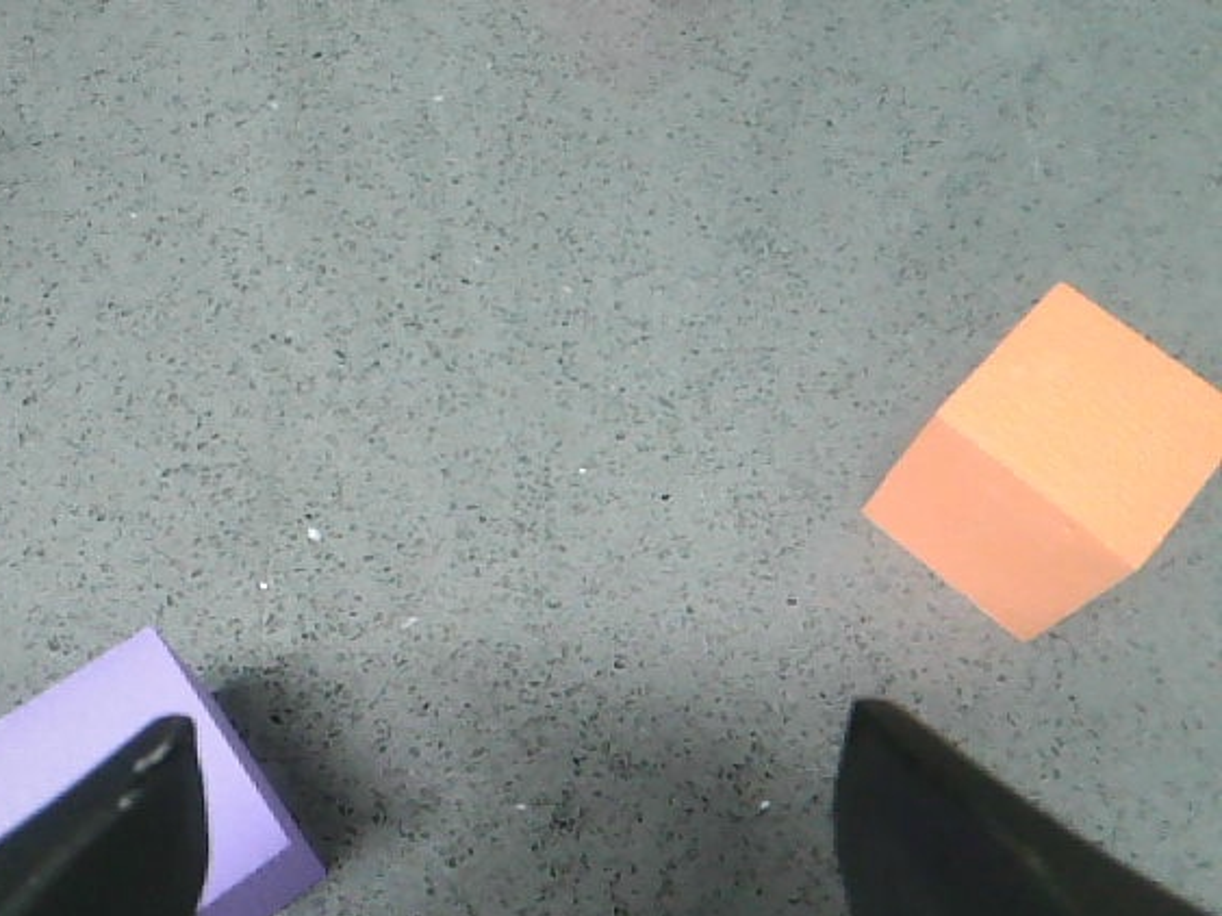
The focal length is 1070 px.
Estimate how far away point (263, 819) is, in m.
0.226
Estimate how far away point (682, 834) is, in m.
0.287
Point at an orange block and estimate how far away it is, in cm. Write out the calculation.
Location: (1051, 476)
Endpoints: (960, 589), (1153, 345)
Size in pixels = √((1153 − 960)² + (589 − 345)²) = 311 px
Physical size ≈ 8.2 cm
Depth = focal length × physical size ÷ size in pixels = 1070 × 8.2 ÷ 311 = 28.2 cm
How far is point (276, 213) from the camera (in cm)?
36.7
